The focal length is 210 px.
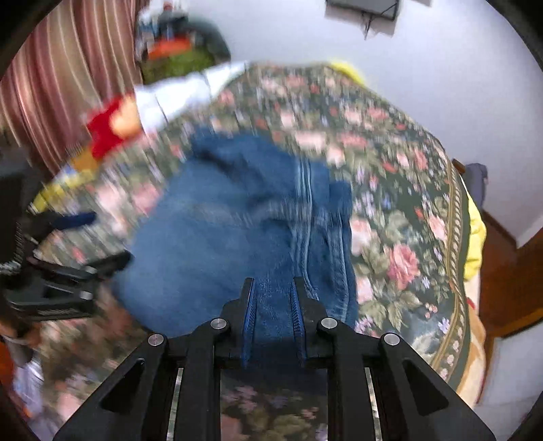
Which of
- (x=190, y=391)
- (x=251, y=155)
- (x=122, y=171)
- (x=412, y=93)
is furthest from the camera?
(x=412, y=93)

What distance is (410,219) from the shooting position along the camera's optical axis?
252mm

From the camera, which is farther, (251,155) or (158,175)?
(158,175)

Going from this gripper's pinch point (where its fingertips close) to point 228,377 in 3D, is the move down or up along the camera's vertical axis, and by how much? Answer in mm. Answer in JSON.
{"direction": "down", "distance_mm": 102}

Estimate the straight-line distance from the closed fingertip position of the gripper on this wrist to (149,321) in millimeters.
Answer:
105

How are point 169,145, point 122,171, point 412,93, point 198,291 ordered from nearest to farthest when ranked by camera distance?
point 198,291 < point 122,171 < point 169,145 < point 412,93

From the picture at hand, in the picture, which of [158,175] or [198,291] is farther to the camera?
[158,175]

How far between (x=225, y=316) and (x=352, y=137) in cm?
36.0

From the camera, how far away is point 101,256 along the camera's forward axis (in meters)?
0.250

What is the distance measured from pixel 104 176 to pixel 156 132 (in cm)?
15.3

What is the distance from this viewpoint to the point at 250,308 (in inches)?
3.46

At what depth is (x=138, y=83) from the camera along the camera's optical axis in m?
1.106

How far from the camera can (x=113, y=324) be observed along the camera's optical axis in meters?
0.196

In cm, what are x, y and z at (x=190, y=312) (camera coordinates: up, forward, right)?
(-6.1, 13.6, -6.0)

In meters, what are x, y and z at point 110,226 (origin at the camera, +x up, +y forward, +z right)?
(0.005, 0.280, -0.282)

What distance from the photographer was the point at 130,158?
344 mm

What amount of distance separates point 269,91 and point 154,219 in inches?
19.59

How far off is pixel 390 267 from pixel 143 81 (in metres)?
1.964

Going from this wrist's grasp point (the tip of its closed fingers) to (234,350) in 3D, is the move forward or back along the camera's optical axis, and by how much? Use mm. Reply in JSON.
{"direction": "back", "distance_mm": 65}

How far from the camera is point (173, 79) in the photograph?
3.506 feet

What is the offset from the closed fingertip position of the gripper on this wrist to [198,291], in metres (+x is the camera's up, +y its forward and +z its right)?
(-0.009, 0.013, -0.057)

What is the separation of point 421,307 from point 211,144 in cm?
31.9

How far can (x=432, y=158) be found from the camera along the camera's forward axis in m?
0.365

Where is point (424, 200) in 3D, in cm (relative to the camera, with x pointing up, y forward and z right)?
(5.0, 29.2, 26.2)

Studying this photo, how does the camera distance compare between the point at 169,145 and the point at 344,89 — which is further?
the point at 344,89

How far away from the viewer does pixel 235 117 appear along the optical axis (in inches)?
17.78

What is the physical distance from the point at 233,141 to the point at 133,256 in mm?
161
